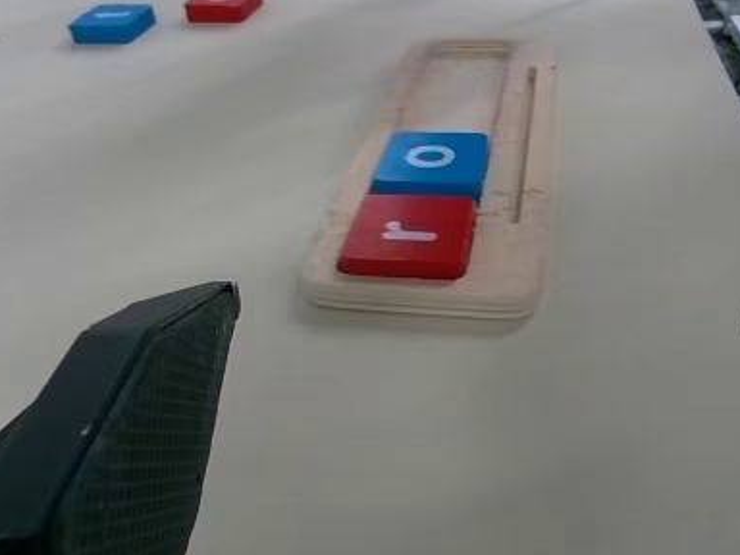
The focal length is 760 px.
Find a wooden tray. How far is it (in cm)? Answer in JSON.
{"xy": [494, 87], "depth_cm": 26.4}
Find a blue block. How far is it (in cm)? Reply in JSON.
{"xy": [422, 160], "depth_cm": 21.3}
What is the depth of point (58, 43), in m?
0.345
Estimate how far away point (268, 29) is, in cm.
33.7
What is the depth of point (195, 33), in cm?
34.1
